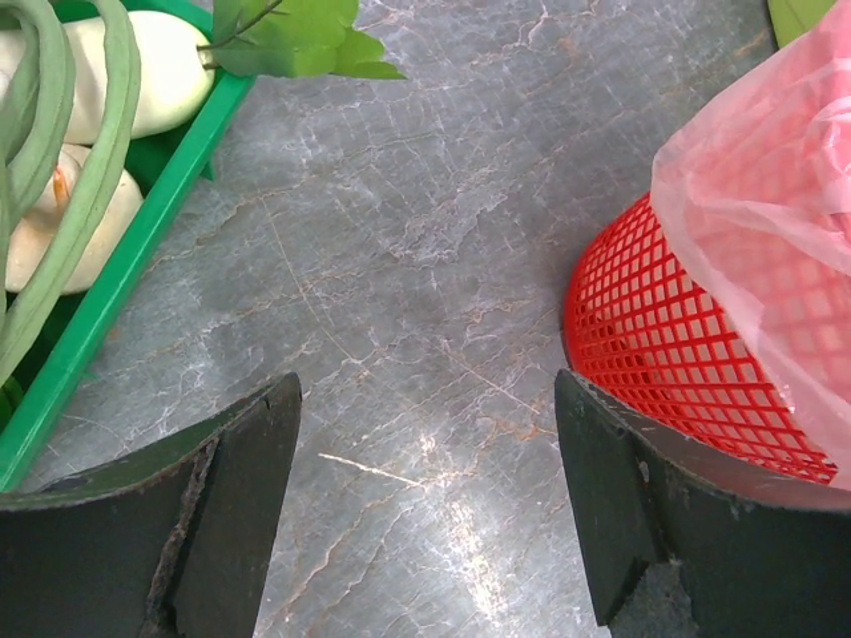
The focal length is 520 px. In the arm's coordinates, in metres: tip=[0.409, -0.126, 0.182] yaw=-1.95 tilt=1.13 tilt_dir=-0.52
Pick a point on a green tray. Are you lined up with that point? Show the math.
Green tray: pixel (75, 319)
Going straight down, the gripper lands at: (348, 419)
Error right in the image ≈ -0.125 m
Error up in the image ≈ 0.036 m
Image right, in the arm's axes = (cos(yaw), sin(yaw)) = (cos(-1.95), sin(-1.95)) = (-0.370, -0.929)
Image up, in the arm's axes = (-sin(yaw), cos(yaw)) = (0.929, -0.370)
Move = error right × image right + error up × image up = -0.125 × (-0.370, -0.929) + 0.036 × (0.929, -0.370) = (0.080, 0.103) m
Target = tip + move = (0.409, -0.126) + (0.080, 0.103) = (0.489, -0.023) m
Distance to move = √(0.080² + 0.103²) = 0.130 m
Lined up (within 0.02 m)? 0.130 ≥ 0.02, so no
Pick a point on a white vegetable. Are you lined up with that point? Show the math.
White vegetable: pixel (176, 79)
Going straight down, the gripper lands at: (348, 419)
Error right in the image ≈ -0.097 m
Error up in the image ≈ 0.152 m
Image right, in the arm's axes = (cos(yaw), sin(yaw)) = (cos(-1.95), sin(-1.95)) = (-0.370, -0.929)
Image up, in the arm's axes = (-sin(yaw), cos(yaw)) = (0.929, -0.370)
Move = error right × image right + error up × image up = -0.097 × (-0.370, -0.929) + 0.152 × (0.929, -0.370) = (0.177, 0.034) m
Target = tip + move = (0.409, -0.126) + (0.177, 0.034) = (0.586, -0.092) m
Distance to move = √(0.177² + 0.034²) = 0.180 m
Lined up (within 0.02 m)? 0.180 ≥ 0.02, so no
